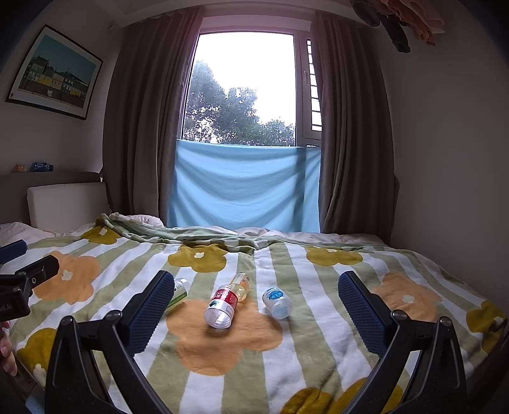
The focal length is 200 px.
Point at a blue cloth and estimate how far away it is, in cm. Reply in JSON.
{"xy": [232, 187], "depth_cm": 129.8}
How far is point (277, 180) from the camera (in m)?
1.315
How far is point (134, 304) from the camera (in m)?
0.072
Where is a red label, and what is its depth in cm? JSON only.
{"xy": [225, 295], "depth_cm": 44.5}
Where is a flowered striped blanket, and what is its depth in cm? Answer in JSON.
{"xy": [310, 361], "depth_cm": 28.1}
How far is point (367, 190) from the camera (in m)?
1.151
